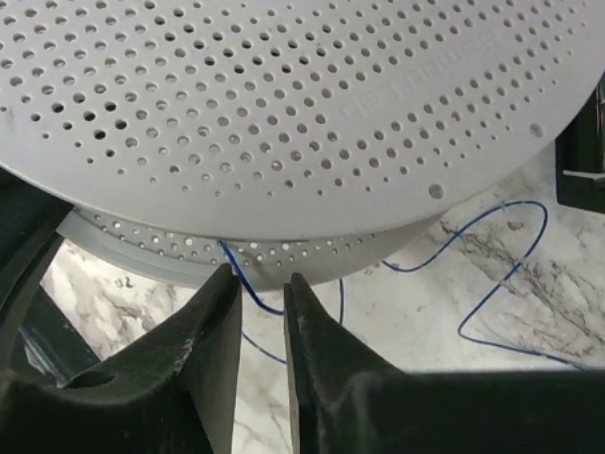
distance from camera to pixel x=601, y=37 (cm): 13.1
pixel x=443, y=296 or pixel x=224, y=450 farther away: pixel x=443, y=296
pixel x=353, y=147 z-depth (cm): 10.9
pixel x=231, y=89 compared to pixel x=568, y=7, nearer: pixel x=231, y=89
